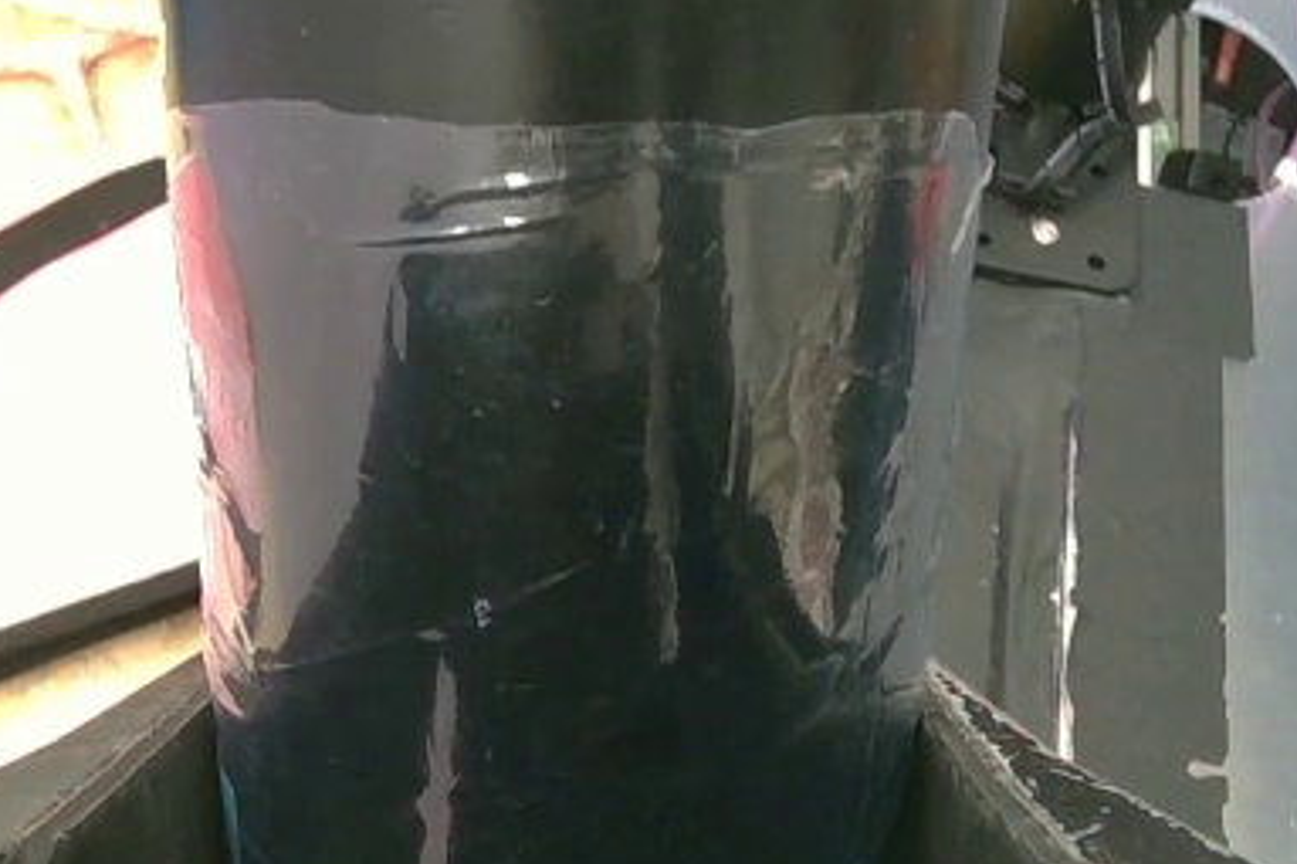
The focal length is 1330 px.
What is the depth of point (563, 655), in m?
0.089
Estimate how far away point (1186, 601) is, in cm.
40.4
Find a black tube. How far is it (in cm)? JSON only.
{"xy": [577, 160], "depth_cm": 7.7}
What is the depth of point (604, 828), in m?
0.094
